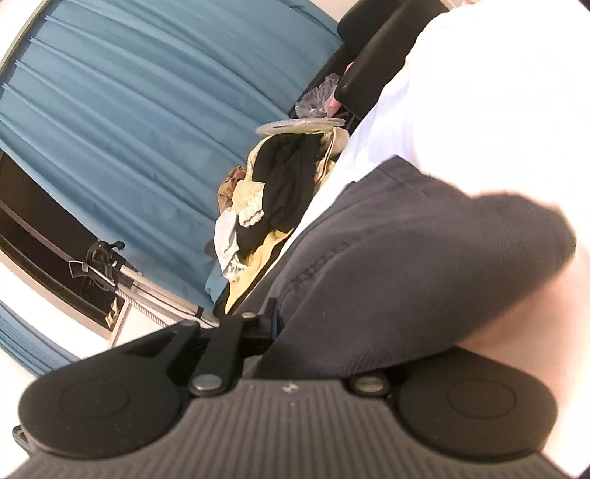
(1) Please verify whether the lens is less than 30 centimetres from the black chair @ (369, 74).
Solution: no
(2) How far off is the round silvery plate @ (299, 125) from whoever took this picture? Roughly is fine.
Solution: 95 centimetres
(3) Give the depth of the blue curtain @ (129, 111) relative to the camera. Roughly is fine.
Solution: 110 centimetres
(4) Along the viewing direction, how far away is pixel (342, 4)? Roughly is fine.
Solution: 106 centimetres
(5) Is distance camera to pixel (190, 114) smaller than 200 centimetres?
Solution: yes
